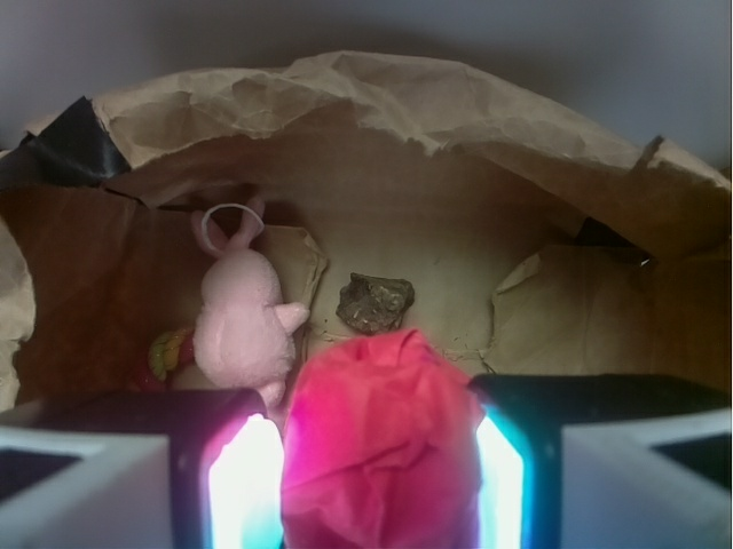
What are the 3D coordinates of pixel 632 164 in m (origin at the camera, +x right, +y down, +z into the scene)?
(0.080, -0.033, 0.101)

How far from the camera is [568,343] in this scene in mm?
206

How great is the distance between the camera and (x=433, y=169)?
0.19m

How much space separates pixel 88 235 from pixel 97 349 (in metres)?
0.07

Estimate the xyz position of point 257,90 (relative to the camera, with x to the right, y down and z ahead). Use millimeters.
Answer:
(-23, -47, 93)

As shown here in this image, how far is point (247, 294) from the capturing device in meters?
0.17

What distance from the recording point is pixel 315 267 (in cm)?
20.4

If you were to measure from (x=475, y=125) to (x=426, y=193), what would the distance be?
0.312ft

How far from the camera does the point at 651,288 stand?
0.17 meters

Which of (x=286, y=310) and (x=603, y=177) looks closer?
(x=603, y=177)

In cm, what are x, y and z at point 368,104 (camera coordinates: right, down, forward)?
(0.5, -4.4, 9.5)

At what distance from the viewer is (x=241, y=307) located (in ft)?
0.54

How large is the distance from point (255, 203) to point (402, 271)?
0.287 ft

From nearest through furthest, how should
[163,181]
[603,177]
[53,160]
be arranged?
1. [53,160]
2. [603,177]
3. [163,181]

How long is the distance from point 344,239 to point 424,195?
50mm

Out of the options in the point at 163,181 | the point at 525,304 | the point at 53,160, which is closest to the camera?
the point at 53,160

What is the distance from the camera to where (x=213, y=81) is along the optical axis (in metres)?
0.09

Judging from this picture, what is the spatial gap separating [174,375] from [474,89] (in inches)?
7.48

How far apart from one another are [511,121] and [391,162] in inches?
3.31

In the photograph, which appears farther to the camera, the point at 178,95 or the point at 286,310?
the point at 286,310

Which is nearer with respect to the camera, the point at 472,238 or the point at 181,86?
the point at 181,86

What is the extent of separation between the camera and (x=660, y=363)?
0.542 feet

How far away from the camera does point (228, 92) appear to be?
9.2 cm
